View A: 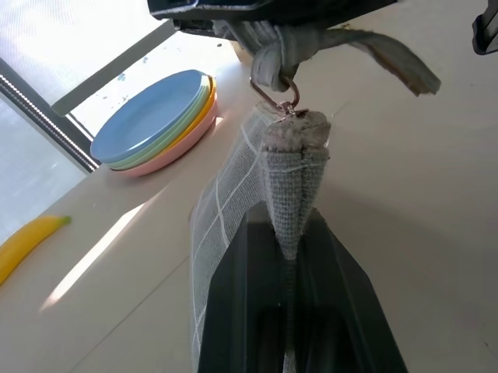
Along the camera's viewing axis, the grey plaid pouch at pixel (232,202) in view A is 0.137 m out.
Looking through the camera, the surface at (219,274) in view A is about 0.063 m away.
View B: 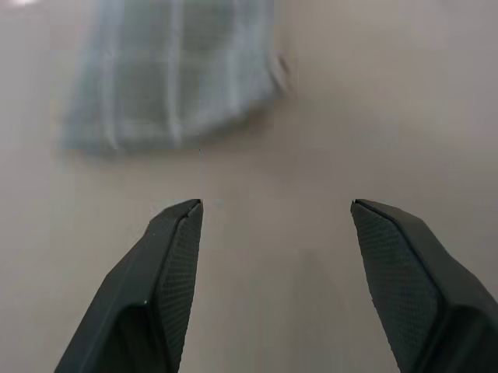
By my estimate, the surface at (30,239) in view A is 0.455 m from the camera.
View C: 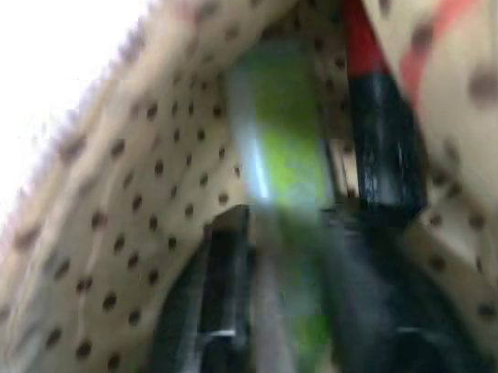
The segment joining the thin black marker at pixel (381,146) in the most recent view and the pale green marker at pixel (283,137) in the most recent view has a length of 0.027 m.
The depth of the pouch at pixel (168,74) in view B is 0.199 m.
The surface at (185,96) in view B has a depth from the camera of 0.182 m.
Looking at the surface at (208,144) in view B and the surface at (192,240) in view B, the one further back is the surface at (208,144) in view B.
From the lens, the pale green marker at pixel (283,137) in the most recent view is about 0.099 m away.
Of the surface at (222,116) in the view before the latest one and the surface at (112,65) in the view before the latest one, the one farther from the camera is the surface at (112,65) in the view before the latest one.
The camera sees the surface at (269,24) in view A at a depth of 0.067 m.
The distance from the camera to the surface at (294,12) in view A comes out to 0.062 m.
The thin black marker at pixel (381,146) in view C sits 0.099 m from the camera.
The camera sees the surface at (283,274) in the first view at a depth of 0.066 m.
